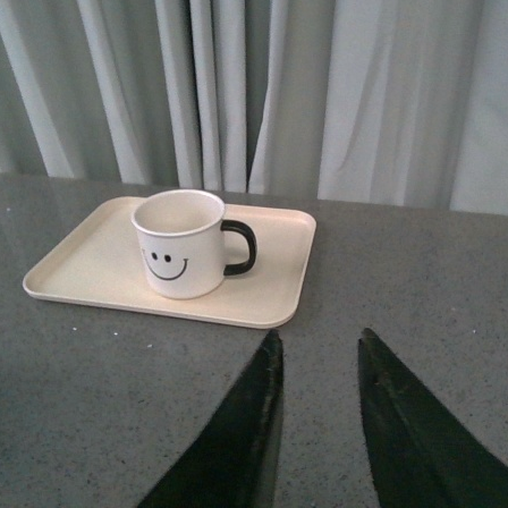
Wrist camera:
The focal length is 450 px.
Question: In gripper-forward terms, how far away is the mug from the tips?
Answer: 29.9 centimeters along the approach axis.

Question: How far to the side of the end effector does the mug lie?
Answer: Probably 11.4 centimeters left.

